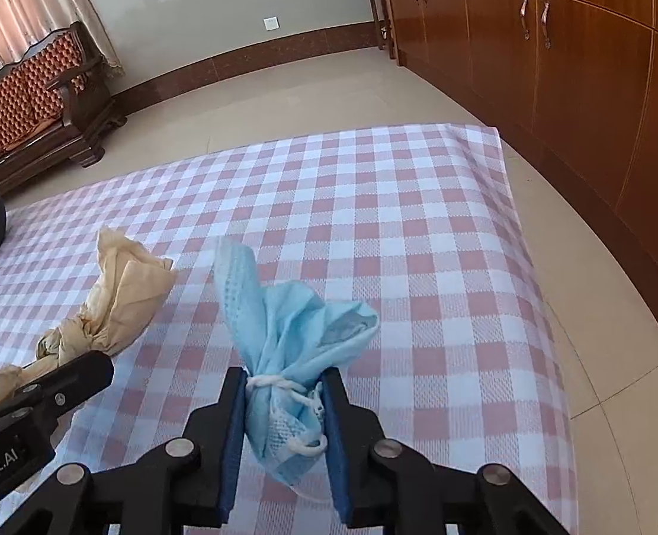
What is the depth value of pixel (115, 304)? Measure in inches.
5.8 inches
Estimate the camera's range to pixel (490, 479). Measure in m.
0.064 meters
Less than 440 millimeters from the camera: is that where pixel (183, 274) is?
yes
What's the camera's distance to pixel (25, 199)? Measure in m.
1.621 meters
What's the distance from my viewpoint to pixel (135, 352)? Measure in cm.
18.0 centimeters
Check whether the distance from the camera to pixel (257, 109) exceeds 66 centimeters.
yes
